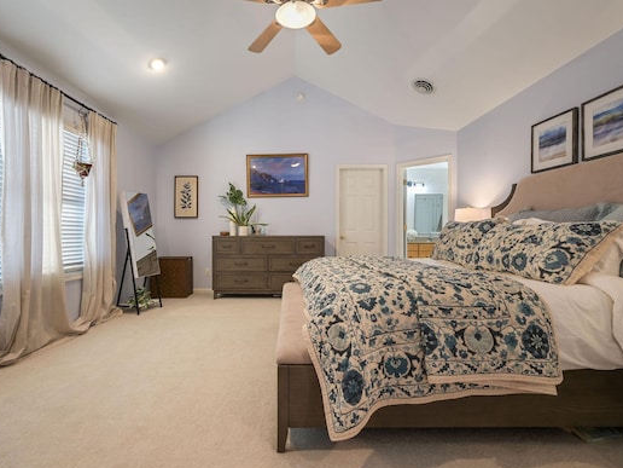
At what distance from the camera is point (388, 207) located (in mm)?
4891

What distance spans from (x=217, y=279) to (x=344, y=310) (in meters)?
3.47

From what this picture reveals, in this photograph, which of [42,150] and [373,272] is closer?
[373,272]

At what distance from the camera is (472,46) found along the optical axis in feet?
9.25

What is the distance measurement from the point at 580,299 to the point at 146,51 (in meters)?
3.82

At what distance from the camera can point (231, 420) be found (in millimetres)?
1508

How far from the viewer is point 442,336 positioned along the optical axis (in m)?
1.26

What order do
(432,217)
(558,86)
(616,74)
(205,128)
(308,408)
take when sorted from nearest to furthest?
1. (308,408)
2. (616,74)
3. (558,86)
4. (205,128)
5. (432,217)

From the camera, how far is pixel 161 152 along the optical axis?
15.6 ft

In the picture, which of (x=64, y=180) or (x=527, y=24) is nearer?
(x=527, y=24)

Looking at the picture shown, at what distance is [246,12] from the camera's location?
3027mm

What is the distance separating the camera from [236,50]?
138 inches

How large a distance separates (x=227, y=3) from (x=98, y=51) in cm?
128

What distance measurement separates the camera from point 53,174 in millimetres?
2549

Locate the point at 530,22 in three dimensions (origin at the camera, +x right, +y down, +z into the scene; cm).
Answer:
(162, -158, 241)

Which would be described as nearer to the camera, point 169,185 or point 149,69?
point 149,69

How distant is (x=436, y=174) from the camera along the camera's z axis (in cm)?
656

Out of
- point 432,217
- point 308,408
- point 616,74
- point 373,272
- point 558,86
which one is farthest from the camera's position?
point 432,217

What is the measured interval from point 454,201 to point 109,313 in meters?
4.51

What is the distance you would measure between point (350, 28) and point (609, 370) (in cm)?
336

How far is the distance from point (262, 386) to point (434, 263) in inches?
63.9

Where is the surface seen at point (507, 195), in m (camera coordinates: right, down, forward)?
(2.00, -0.39, 3.27)

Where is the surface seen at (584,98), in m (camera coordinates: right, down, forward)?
(2.06, -1.02, 2.47)
